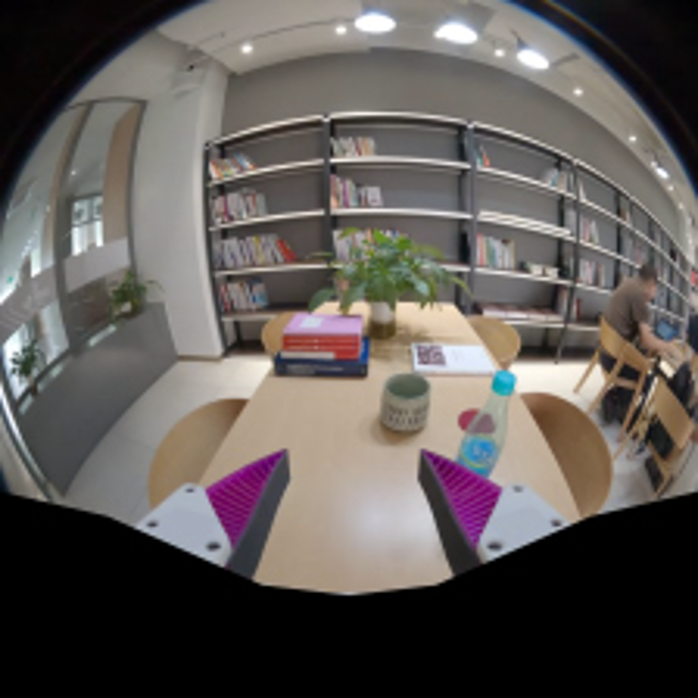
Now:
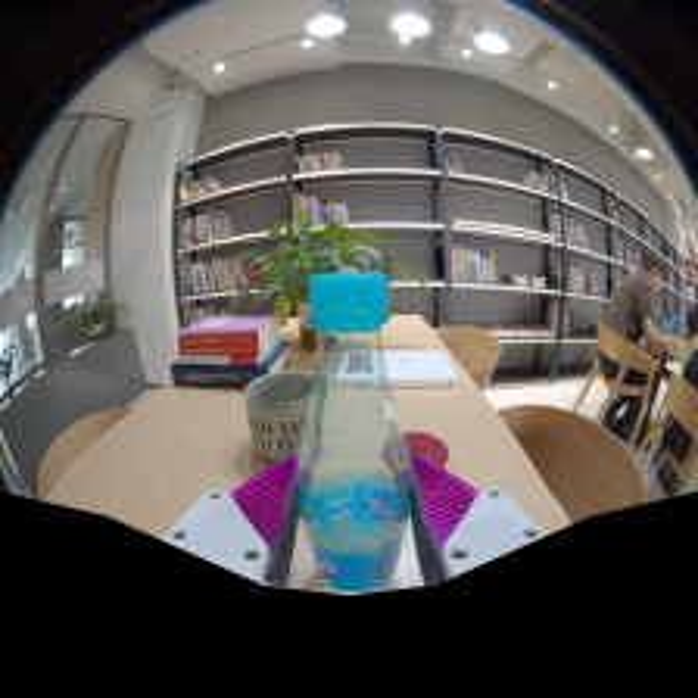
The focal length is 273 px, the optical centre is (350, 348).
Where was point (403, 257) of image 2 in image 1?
[430, 239]
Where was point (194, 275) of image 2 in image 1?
[227, 251]
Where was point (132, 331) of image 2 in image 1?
[163, 307]
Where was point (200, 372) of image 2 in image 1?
[306, 365]
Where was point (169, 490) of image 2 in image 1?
[333, 462]
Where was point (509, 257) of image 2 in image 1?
[527, 246]
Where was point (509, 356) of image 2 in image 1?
[521, 335]
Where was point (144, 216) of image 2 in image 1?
[173, 195]
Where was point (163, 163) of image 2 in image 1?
[190, 142]
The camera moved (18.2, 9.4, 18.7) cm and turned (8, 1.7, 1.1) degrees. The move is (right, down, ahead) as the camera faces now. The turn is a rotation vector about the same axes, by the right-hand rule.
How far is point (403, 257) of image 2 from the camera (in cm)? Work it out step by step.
In image 1: (430, 239)
Lens distortion: too large to triangulate
Depth by eye ~ 205.7 cm
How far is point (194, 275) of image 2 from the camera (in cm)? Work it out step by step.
In image 1: (227, 251)
Lens distortion: too large to triangulate
Depth by eye ~ 201.1 cm
